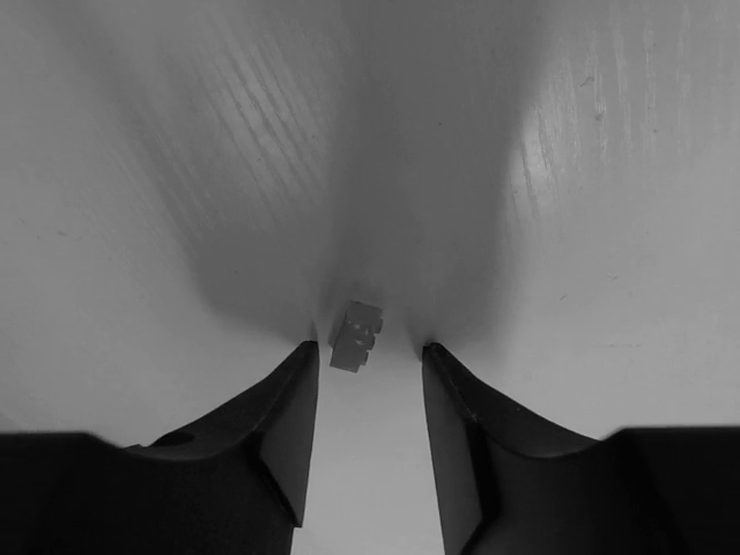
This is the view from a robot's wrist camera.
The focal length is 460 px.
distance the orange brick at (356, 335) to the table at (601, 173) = 8.1 centimetres
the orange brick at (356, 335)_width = 1.3 centimetres
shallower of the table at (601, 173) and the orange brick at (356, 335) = the table
